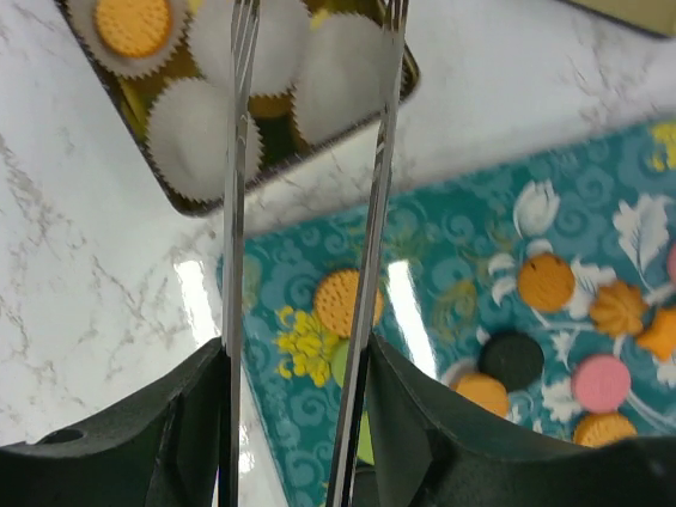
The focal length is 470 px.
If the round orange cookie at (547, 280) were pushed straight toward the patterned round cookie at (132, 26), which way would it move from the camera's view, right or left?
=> Left
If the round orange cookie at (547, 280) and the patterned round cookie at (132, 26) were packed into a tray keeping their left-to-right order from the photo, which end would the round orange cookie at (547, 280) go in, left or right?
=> Right
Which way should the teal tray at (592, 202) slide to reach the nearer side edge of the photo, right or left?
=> Right
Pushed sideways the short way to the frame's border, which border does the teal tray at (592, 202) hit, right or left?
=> Right
